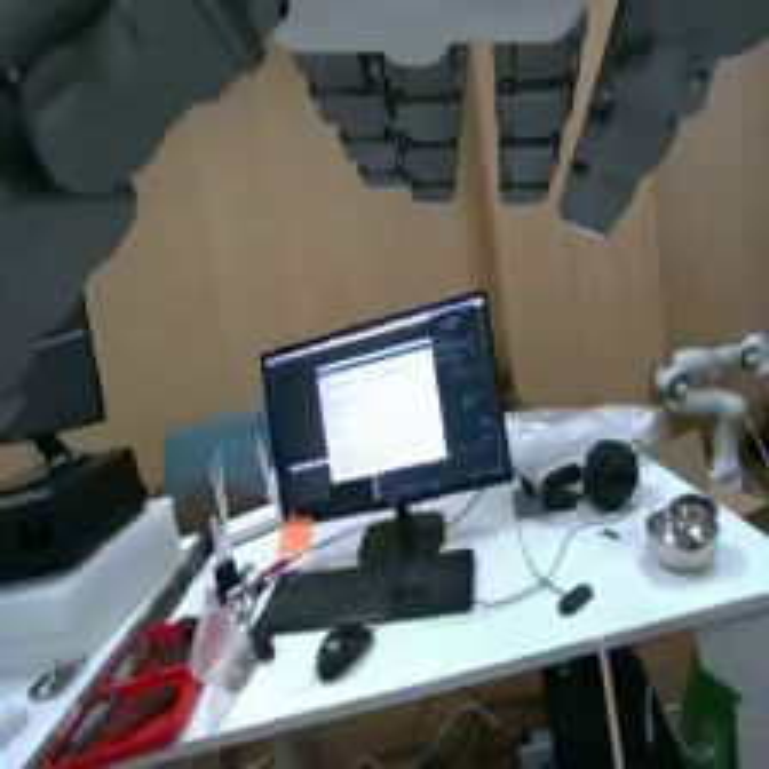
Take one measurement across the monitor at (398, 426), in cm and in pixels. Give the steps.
Real span ≈ 53.3 cm
Edge pixels: (274, 444), (502, 412)
Apparent span = √((502 - 274)² + (444 - 412)²) = 230 px
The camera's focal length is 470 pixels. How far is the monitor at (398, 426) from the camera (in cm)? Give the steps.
Distance = focal length × real span / apparent span = 470 × 53.3 / 230 = 108.9 cm
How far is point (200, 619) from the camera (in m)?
0.787
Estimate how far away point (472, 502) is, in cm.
119.2
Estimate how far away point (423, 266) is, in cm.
273.6
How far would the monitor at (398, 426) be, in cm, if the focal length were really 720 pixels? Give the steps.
Distance = focal length × real span / apparent span = 720 × 53.3 / 230 = 166.9 cm
